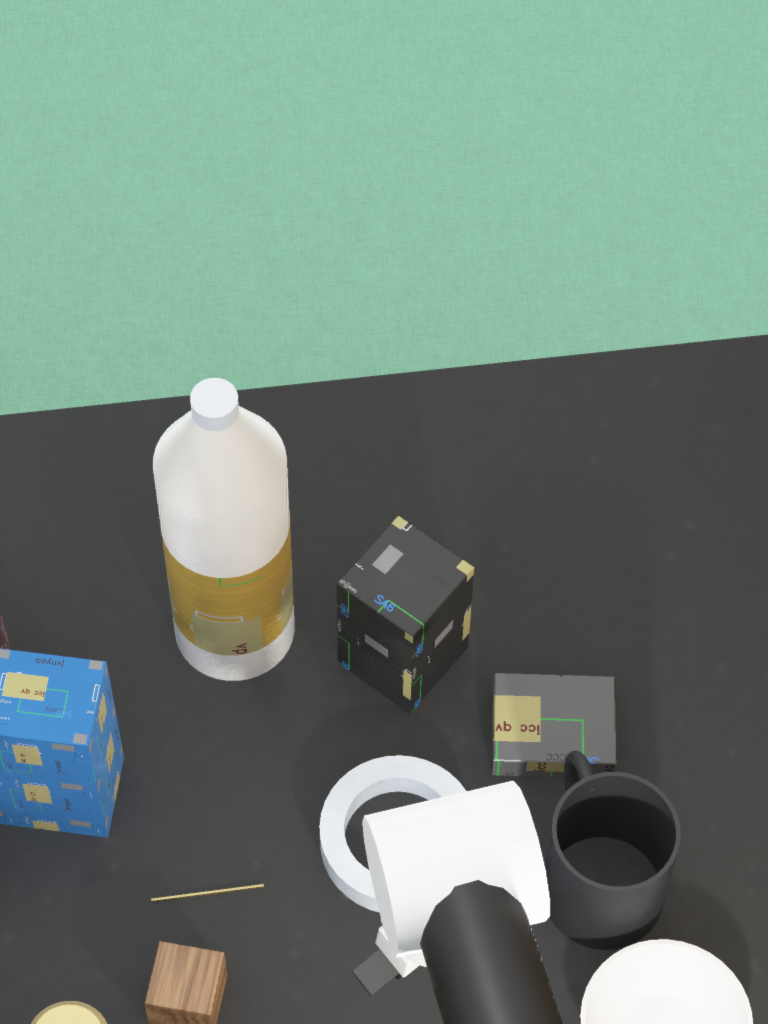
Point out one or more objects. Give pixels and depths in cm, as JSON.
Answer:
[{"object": "bottle", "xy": [226, 535], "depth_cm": 170.8}, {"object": "box", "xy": [552, 723], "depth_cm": 184.7}]

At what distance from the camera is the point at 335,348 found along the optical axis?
111.87 inches

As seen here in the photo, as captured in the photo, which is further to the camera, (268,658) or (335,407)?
(335,407)

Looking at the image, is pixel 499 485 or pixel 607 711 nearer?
pixel 607 711

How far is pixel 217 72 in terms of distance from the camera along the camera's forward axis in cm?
303.4

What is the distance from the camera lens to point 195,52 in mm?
3049

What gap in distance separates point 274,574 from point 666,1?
4.978 ft

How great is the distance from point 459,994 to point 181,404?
2.388ft

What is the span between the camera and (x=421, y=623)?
1778mm

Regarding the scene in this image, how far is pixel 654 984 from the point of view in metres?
1.77

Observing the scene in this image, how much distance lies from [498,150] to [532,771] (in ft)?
4.20

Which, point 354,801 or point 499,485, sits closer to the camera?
point 354,801

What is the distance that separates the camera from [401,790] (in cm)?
184.6

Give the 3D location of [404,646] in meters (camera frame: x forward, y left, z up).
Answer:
(1.795, -0.014, -0.093)

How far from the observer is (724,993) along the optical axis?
1.75 m

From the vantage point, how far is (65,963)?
178.1 centimetres

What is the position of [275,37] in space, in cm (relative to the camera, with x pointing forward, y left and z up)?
(306.2, 12.7, 55.7)

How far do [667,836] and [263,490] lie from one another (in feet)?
1.18
